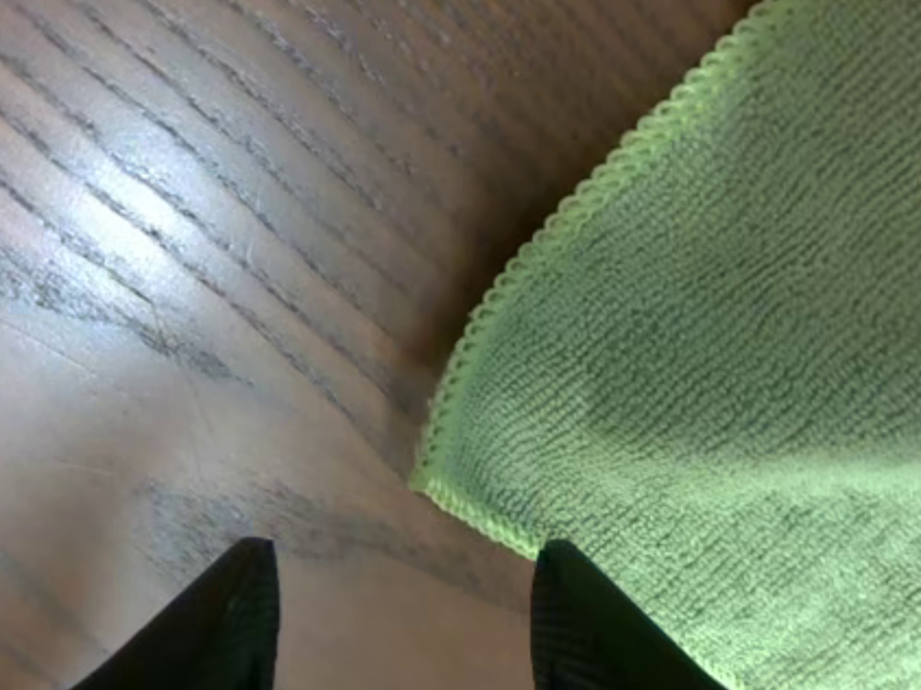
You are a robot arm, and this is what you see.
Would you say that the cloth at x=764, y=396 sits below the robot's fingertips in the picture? No.
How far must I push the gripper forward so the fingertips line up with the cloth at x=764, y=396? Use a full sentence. In the pointing direction, the distance still to close between the jaws and the cloth at x=764, y=396 is 3.1 cm.
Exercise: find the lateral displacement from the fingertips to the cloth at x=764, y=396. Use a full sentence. The arm's lateral step to align the jaws with the cloth at x=764, y=396 is 6.3 cm to the right.
